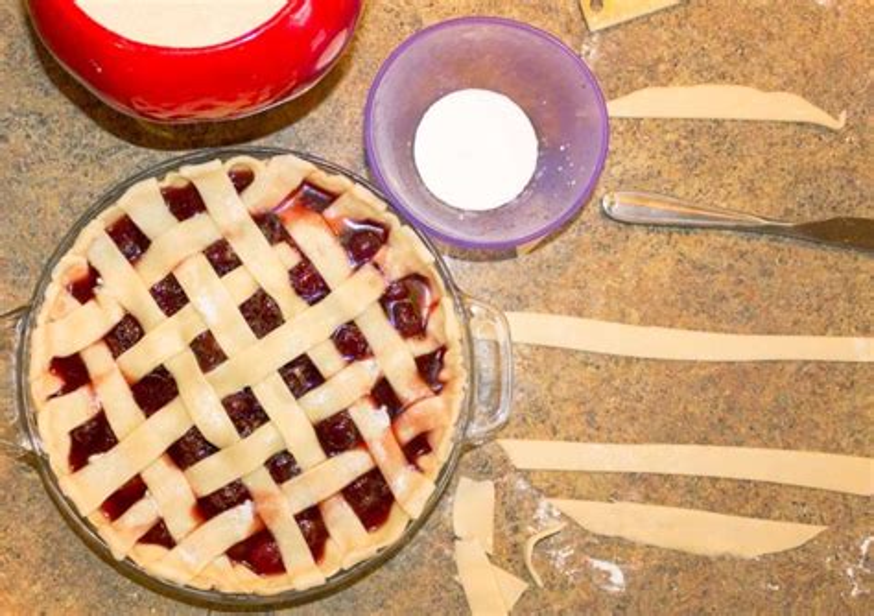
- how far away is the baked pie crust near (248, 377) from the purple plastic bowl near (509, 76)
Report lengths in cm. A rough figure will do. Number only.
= 24
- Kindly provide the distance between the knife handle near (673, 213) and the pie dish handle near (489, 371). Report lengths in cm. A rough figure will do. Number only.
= 14
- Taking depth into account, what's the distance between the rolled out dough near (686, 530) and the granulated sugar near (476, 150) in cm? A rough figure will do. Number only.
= 25
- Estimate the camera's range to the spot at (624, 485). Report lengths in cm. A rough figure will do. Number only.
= 118
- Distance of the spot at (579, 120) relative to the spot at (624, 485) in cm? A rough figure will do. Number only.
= 21
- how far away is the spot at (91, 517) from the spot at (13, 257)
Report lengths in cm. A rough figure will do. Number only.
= 16
